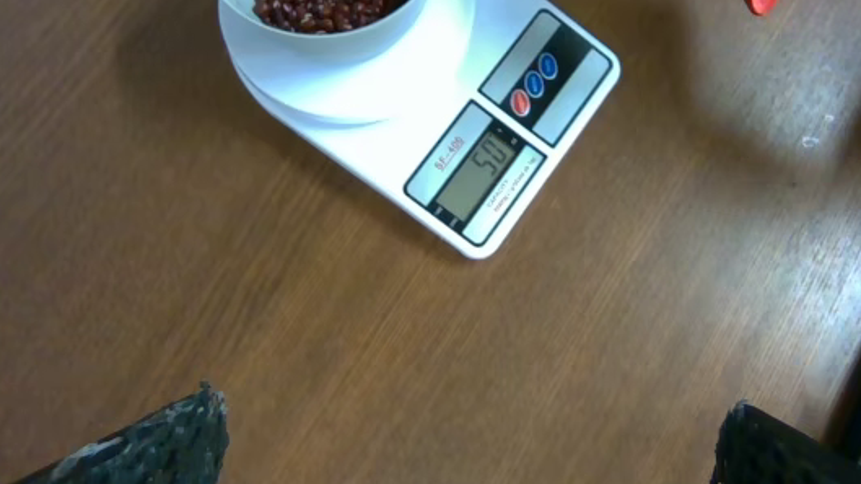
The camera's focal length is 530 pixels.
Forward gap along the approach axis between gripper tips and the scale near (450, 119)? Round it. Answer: Roughly 0.23 metres.
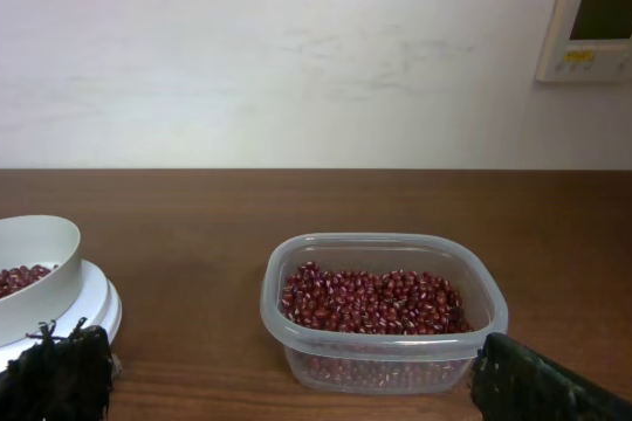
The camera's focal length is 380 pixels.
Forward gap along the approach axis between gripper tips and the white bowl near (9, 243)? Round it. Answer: Roughly 0.21 metres.
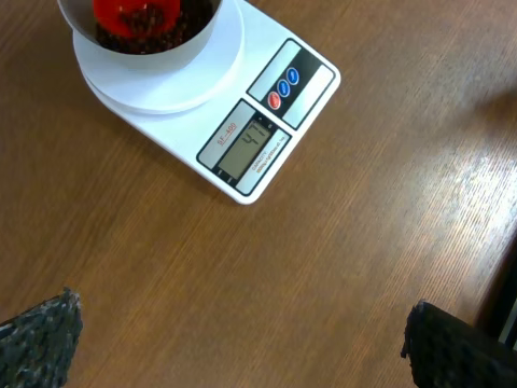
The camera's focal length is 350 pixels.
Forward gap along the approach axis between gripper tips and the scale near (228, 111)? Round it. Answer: Roughly 0.23 metres.
